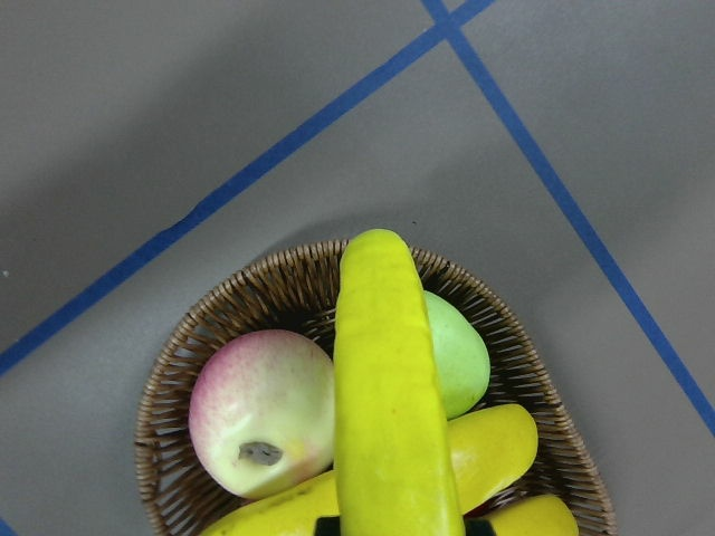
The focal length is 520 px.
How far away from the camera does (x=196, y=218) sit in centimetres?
30.4

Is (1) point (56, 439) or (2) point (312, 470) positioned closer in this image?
(2) point (312, 470)

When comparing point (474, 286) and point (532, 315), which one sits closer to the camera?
point (474, 286)

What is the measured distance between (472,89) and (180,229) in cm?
19.3

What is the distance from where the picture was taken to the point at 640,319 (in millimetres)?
336

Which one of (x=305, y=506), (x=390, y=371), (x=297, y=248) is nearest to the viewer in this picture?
(x=390, y=371)

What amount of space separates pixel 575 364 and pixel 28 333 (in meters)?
0.338

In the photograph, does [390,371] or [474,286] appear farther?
[474,286]

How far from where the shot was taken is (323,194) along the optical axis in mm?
310

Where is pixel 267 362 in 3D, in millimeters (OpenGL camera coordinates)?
(-44, -47, -250)

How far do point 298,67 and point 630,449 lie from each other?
0.326m

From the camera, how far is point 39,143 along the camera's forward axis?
0.292 m

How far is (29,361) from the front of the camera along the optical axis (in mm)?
305

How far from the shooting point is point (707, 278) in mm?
337

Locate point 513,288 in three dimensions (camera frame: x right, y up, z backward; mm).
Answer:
(98, -14, -326)

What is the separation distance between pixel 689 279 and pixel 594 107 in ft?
0.424

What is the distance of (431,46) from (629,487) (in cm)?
31.7

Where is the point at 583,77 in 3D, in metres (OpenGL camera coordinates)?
(0.138, 0.116, -0.315)

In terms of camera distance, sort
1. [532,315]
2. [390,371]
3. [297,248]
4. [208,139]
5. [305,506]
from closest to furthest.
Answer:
1. [390,371]
2. [305,506]
3. [297,248]
4. [208,139]
5. [532,315]

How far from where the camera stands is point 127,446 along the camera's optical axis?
31.5 cm

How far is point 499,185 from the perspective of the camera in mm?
318

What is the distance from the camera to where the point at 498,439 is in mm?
242

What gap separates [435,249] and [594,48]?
0.513 feet
